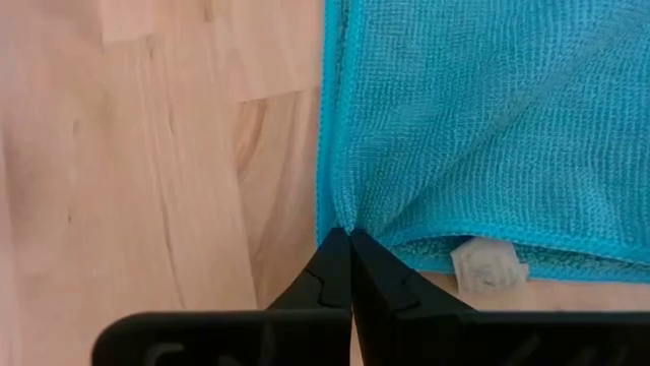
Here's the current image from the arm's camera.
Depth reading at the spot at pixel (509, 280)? 10.0 cm
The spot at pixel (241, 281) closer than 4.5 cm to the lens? no
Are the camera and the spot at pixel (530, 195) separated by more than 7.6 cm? yes
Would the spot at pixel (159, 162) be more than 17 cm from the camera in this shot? no
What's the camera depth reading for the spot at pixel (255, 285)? 10.7 cm
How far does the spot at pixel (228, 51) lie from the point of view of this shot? 11.5 cm
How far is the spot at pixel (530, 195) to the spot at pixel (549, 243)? 1.5 cm
